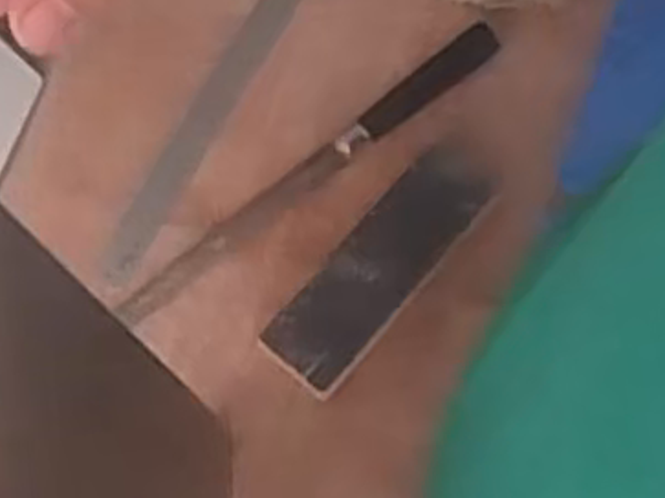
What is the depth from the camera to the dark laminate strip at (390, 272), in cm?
80.8
